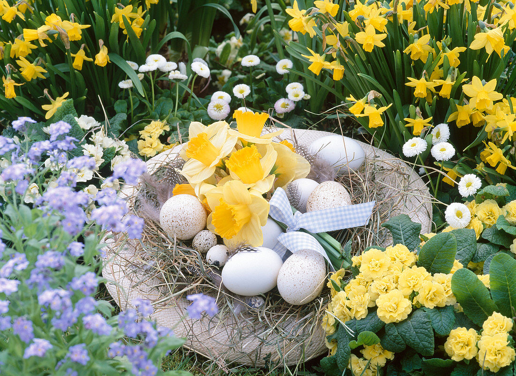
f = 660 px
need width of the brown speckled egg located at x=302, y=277 4.6 centimeters.
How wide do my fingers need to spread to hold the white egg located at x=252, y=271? 4.6 centimeters.
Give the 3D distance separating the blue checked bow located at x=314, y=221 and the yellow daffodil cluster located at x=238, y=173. 9.6 centimeters.
